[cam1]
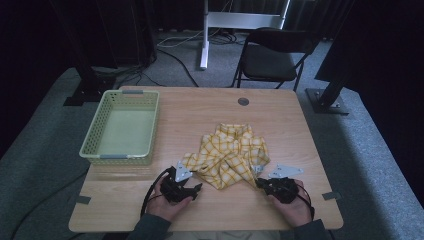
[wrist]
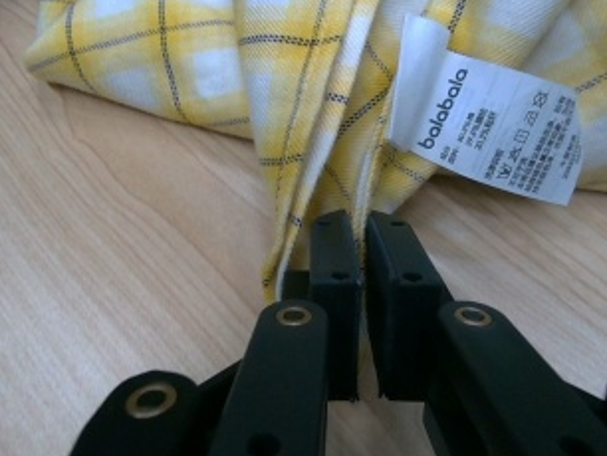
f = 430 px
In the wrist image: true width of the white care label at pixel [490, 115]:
1.1 in.
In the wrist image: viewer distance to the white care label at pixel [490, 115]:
4.4 in.
